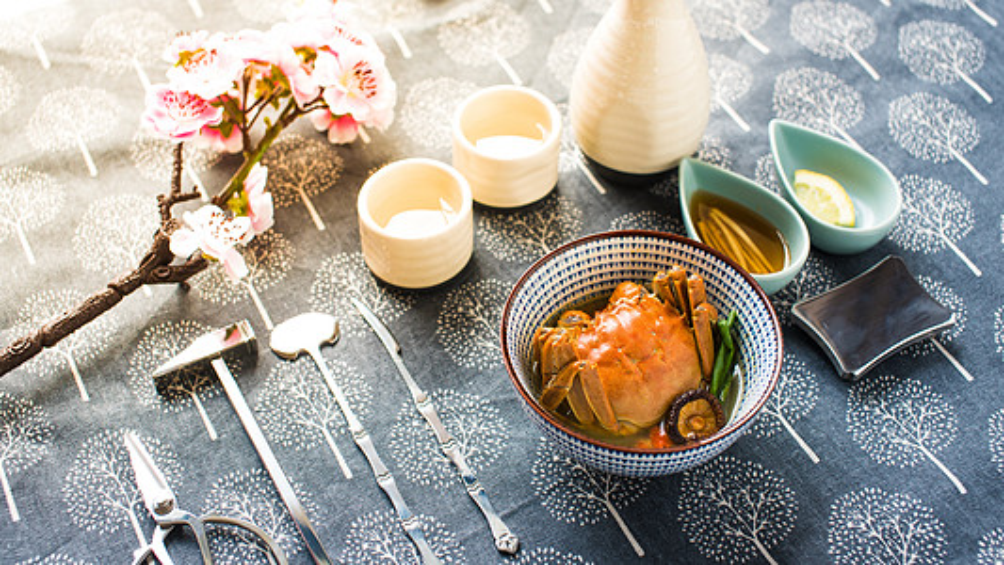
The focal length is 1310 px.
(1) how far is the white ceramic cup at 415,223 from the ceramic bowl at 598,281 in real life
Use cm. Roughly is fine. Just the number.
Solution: 10
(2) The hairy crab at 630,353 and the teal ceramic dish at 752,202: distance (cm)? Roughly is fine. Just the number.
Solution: 14
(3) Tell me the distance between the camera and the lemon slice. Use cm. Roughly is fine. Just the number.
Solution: 69
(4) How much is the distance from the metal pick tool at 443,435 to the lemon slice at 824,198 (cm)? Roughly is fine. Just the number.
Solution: 24
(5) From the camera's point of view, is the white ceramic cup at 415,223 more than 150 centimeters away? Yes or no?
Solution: no
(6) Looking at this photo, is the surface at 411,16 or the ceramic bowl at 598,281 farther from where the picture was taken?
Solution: surface at 411,16
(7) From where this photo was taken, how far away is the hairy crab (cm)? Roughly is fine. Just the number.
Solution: 60
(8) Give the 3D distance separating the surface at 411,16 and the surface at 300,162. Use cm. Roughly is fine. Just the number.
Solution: 14
